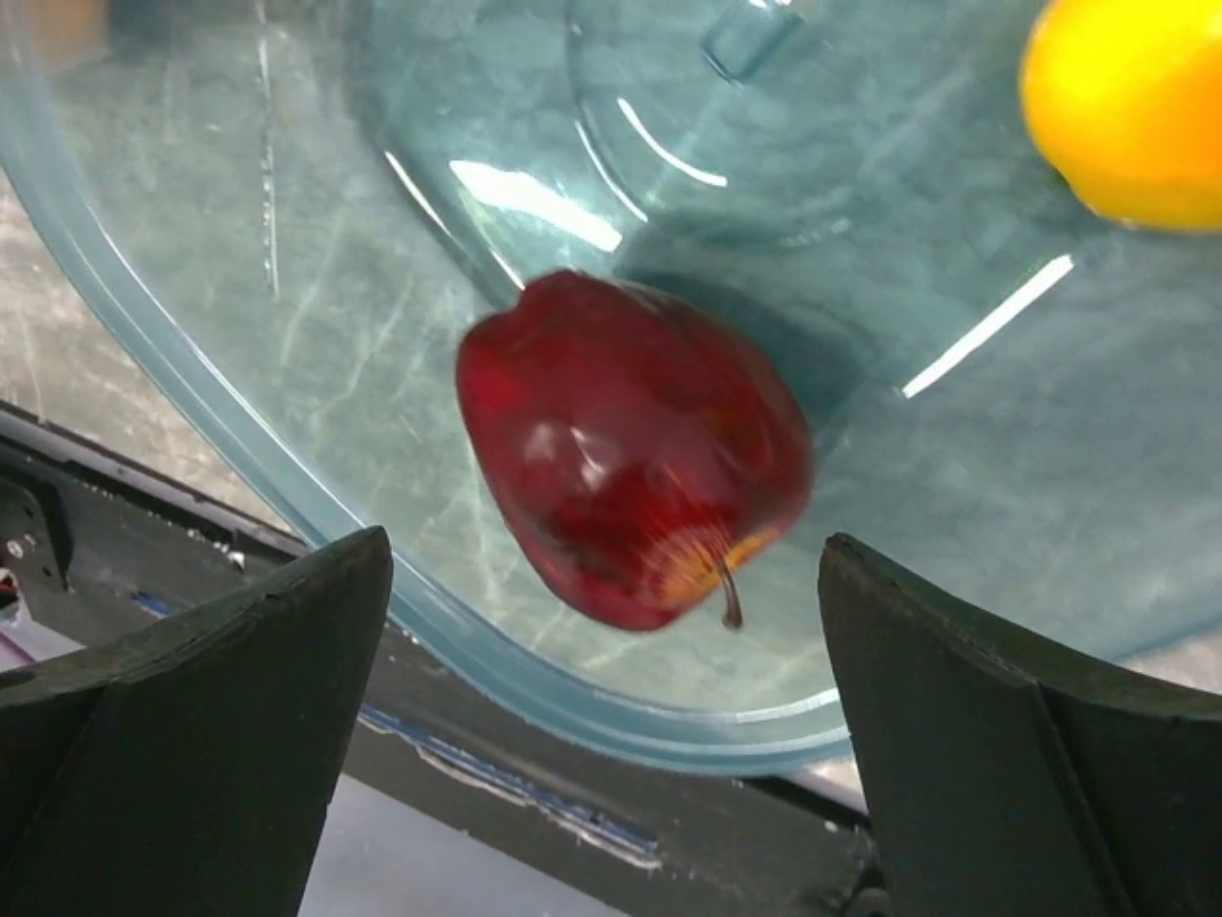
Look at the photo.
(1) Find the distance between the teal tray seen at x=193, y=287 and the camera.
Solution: 0.277 m
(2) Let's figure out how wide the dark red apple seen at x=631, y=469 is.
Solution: 0.085 m
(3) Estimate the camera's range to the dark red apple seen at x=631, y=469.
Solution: 0.156 m
